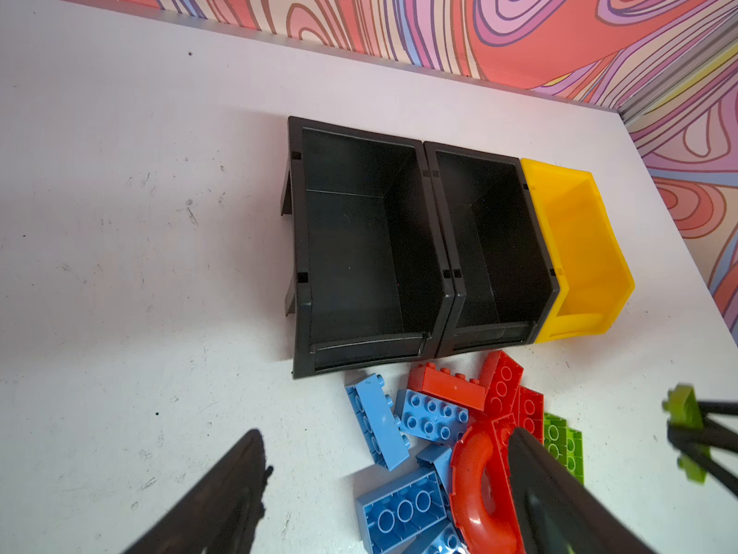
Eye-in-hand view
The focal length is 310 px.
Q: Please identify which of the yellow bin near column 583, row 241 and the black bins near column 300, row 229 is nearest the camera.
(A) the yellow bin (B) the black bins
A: (B) the black bins
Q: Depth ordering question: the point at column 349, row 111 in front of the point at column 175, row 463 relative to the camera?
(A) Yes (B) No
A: (B) No
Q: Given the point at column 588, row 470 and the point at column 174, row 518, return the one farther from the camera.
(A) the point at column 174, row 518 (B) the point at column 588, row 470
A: (B) the point at column 588, row 470
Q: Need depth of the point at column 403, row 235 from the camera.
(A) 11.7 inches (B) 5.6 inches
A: (A) 11.7 inches
